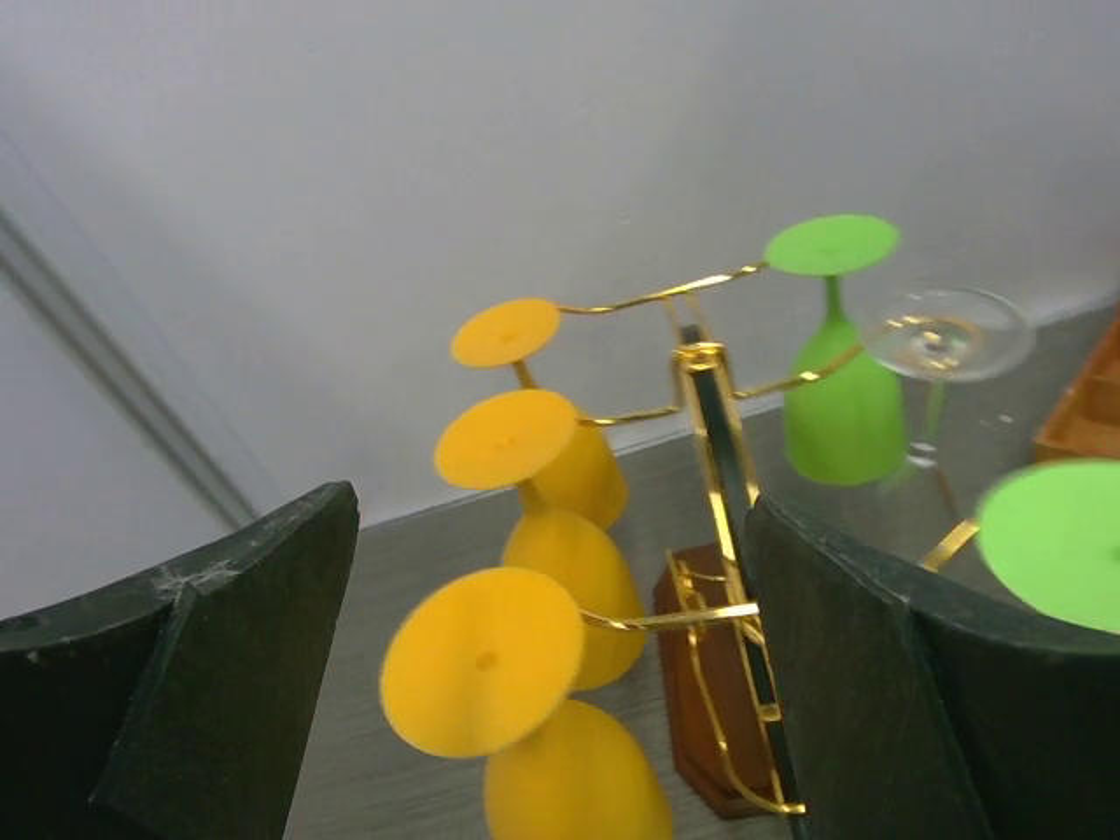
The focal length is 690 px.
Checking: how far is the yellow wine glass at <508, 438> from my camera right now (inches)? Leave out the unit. 14.0
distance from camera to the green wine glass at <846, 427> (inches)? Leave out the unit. 17.7
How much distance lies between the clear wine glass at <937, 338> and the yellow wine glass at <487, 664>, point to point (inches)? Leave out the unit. 9.6
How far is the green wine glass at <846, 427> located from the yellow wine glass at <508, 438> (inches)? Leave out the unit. 9.2
